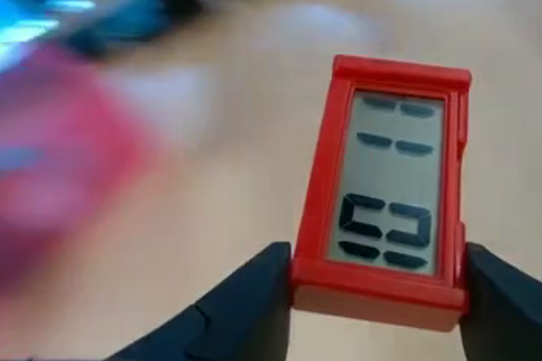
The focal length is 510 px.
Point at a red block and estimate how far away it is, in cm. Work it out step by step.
Location: (388, 189)
Opposite edges: (308, 182), (460, 201)
Apparent span = sqrt((460 - 308)^2 + (201 - 182)^2) = 153 px
True span ≈ 3.3 cm
Depth = focal length * true span / apparent span = 510 * 3.3 / 153 = 11.0 cm
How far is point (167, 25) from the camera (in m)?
0.47
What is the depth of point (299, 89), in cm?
34.0
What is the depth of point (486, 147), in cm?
25.8
